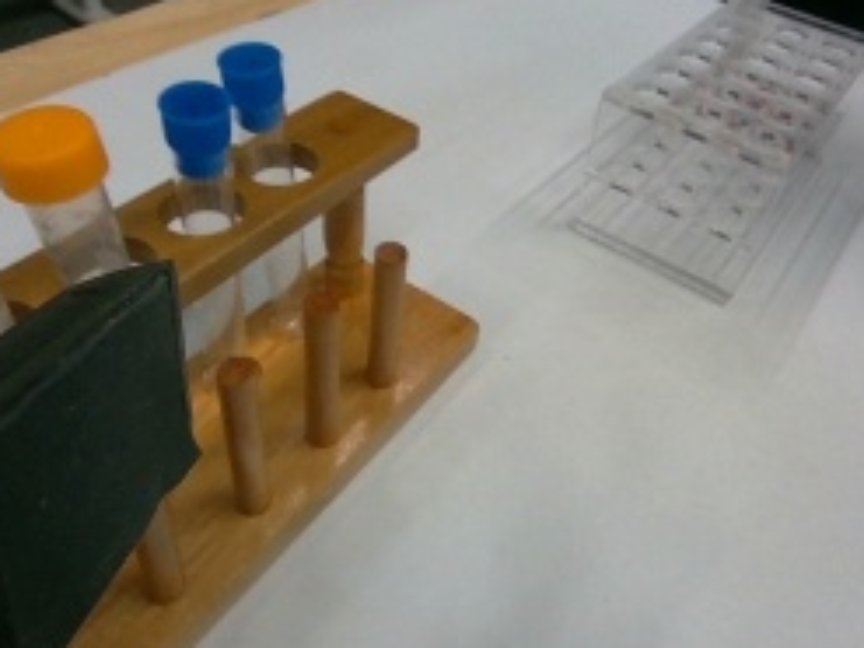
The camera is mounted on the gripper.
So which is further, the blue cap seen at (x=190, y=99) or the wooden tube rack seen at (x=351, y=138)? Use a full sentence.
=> Of the blue cap seen at (x=190, y=99) and the wooden tube rack seen at (x=351, y=138), the more distant from the viewpoint is the wooden tube rack.
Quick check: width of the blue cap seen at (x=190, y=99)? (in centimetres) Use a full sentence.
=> The physical width of the blue cap seen at (x=190, y=99) comes out to 1.4 cm.
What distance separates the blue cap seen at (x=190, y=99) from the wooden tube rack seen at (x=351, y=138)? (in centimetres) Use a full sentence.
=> Between the blue cap seen at (x=190, y=99) and the wooden tube rack seen at (x=351, y=138), the distance is 6.7 cm.
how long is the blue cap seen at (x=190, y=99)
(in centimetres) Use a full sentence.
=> In the real world, the longest dimension of the blue cap seen at (x=190, y=99) is about 2.2 cm.
